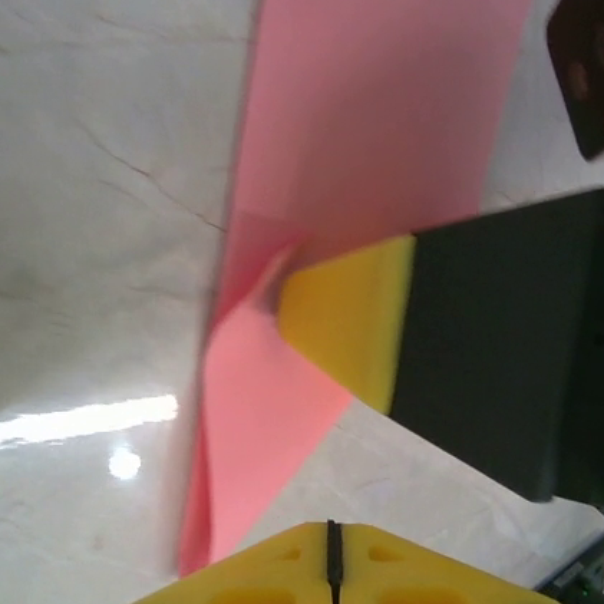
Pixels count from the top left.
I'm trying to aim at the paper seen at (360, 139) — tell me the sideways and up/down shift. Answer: Go 7 mm to the right and 56 mm up.
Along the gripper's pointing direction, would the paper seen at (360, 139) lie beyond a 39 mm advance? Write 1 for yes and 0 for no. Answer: 1
